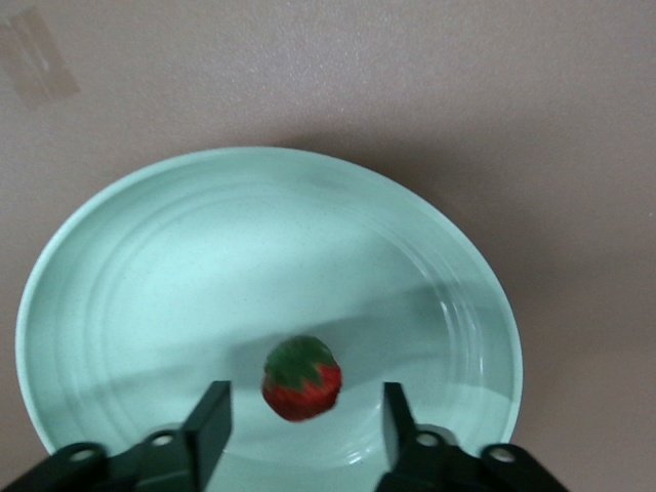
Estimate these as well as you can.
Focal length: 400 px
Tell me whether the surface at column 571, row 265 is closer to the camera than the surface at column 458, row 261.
No

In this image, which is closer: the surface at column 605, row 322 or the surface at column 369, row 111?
The surface at column 369, row 111 is closer.

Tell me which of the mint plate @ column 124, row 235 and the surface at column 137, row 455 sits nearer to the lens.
The surface at column 137, row 455, by the look of it.

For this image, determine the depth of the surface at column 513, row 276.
16.6 centimetres.

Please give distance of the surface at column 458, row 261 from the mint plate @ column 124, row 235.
Around 12.7 centimetres.

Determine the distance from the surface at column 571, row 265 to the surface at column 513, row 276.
I get 2.4 centimetres.

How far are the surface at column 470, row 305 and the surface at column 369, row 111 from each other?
Best guess: 8.4 centimetres.

